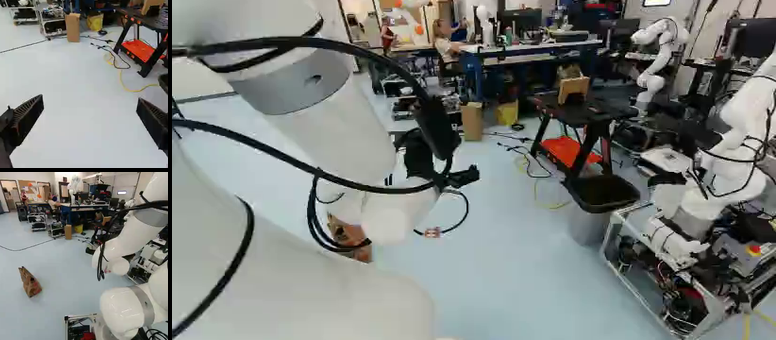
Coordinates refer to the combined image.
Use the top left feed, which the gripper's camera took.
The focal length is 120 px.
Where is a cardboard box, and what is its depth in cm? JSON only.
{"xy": [72, 28], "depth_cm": 215.6}
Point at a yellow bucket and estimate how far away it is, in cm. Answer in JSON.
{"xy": [95, 21], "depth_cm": 256.9}
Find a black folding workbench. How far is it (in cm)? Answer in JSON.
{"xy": [156, 22], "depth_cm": 130.4}
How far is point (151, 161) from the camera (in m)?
0.85
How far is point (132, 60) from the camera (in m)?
1.82
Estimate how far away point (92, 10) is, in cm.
246.0
